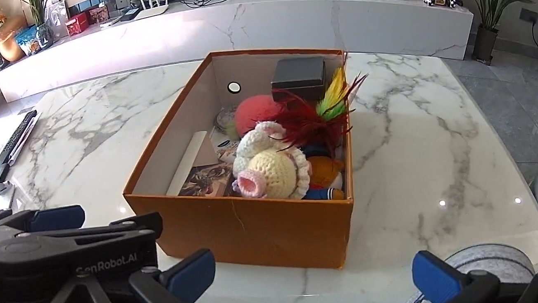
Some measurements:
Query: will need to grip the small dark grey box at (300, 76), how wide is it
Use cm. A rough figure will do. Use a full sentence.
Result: The real width of the small dark grey box at (300, 76) is roughly 7 cm.
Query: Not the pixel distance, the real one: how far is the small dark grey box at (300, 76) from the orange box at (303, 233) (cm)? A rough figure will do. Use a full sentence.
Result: Going straight from the small dark grey box at (300, 76) to the orange box at (303, 233) covers 23 cm.
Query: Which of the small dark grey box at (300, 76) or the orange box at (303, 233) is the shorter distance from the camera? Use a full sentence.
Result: The small dark grey box at (300, 76) and the orange box at (303, 233) differ in depth, and the closer of them is the orange box.
